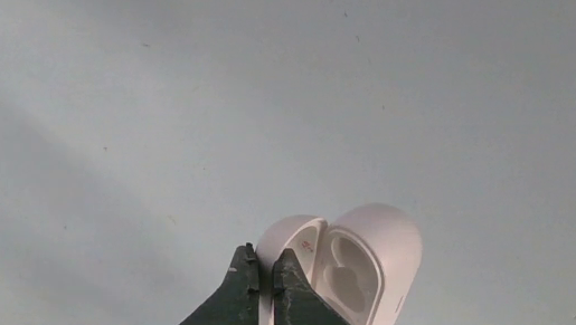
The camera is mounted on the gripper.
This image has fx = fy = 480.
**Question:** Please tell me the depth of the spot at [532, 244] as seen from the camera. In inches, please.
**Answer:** 11.7 in

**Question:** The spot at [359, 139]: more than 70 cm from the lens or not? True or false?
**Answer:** false

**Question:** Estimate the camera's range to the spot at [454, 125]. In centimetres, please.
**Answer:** 29.0 cm

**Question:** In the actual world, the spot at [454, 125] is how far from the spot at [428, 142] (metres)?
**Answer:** 0.017 m

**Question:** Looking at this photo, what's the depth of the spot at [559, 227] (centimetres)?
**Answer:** 29.2 cm

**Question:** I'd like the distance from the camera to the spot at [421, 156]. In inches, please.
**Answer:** 11.7 in

